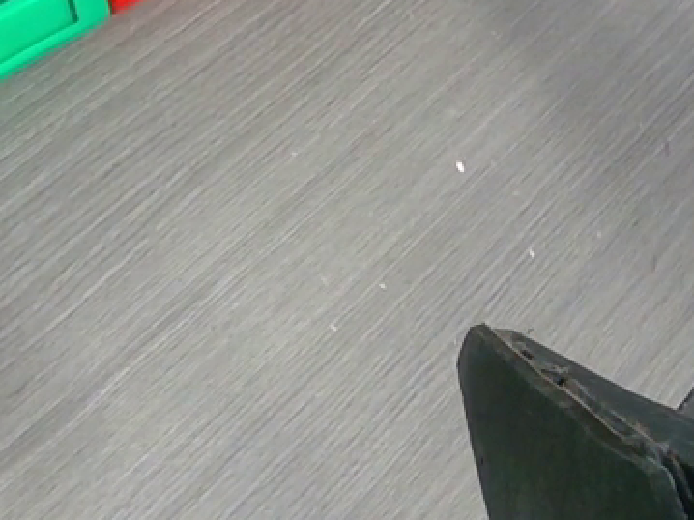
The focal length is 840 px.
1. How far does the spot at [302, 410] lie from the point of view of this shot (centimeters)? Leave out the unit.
39.5
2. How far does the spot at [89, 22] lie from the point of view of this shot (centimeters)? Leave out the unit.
32.9
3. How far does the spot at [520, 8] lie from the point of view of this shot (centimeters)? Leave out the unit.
48.6
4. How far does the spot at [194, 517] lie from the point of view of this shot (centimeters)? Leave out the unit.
36.5
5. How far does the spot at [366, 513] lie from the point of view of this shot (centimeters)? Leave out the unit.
40.5
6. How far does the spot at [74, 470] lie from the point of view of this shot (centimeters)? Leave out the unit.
34.2
